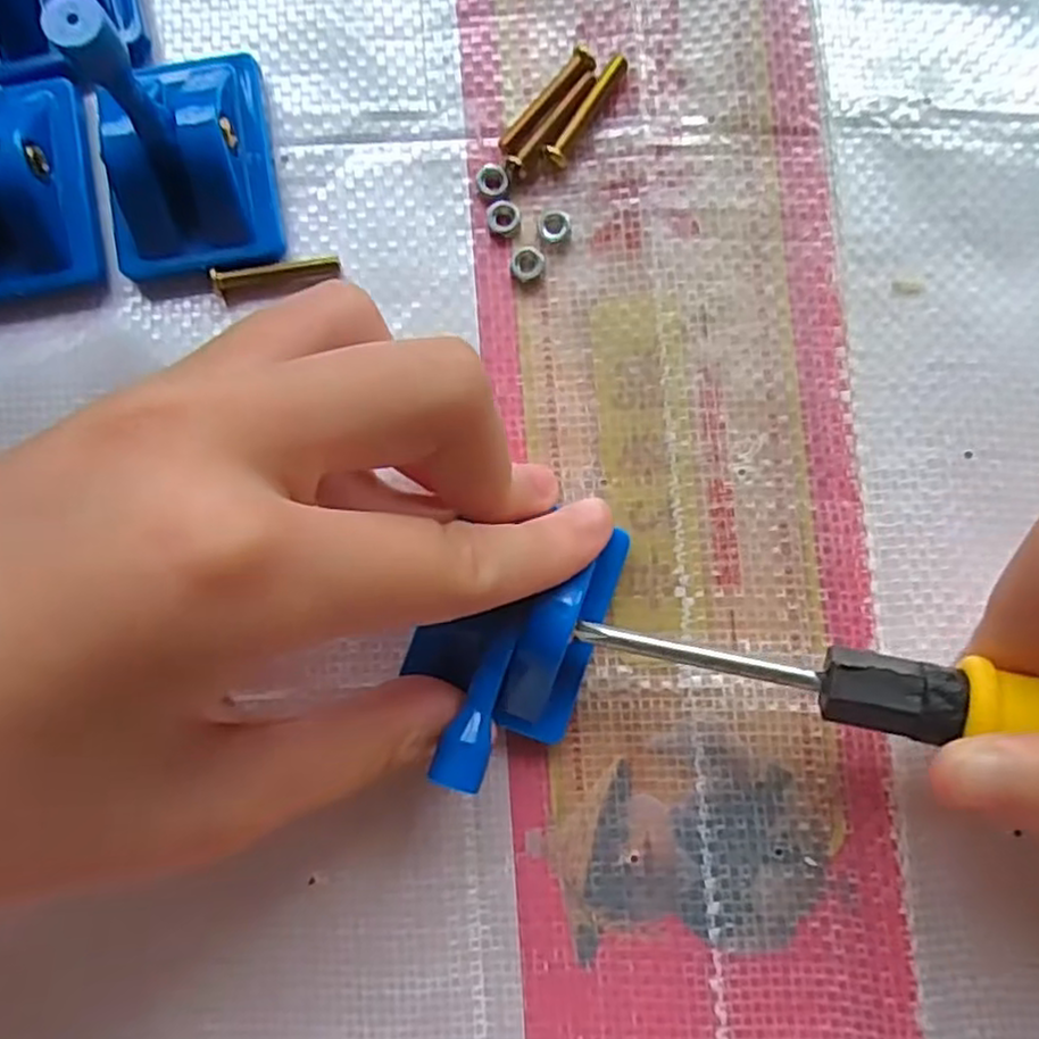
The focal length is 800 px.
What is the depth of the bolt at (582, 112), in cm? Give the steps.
Endpoints: (620, 55), (551, 163)
Physical size ≈ 2.7 cm
Apparent size = √((620 − 551)² + (163 − 55)²) = 128 px
Depth = focal length × physical size ÷ apparent size = 800 × 2.7 ÷ 128 = 16.9 cm
